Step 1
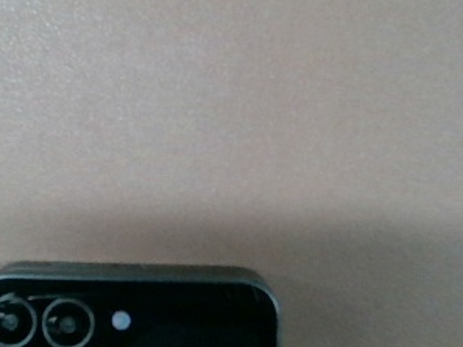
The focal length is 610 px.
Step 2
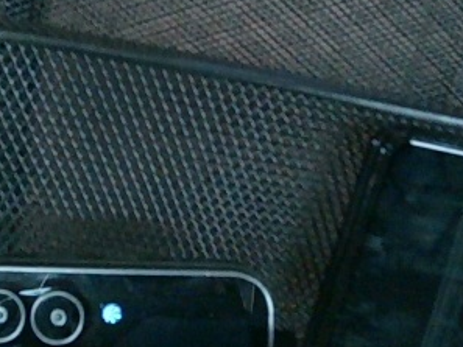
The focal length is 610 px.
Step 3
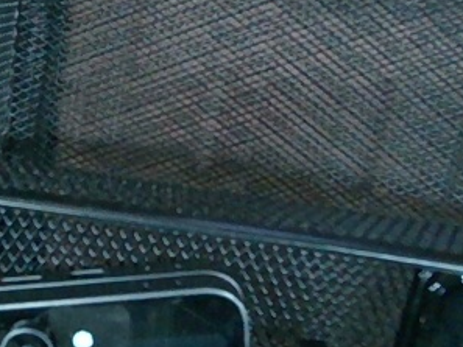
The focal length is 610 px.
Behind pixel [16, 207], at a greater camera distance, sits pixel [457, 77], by 16cm.
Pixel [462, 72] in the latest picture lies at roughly 27cm from the camera.
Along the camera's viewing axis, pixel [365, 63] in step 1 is 16cm out.
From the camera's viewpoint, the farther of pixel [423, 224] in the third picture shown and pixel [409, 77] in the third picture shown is pixel [409, 77] in the third picture shown.
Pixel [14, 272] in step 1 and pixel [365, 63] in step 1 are 10cm apart.
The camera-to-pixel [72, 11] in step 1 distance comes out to 15cm.
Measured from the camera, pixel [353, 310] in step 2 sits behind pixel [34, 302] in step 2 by 4cm.
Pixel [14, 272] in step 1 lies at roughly 14cm from the camera.
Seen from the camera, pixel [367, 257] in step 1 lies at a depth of 16cm.
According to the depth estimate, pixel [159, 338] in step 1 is 14cm from the camera.
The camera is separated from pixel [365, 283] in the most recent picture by 15cm.
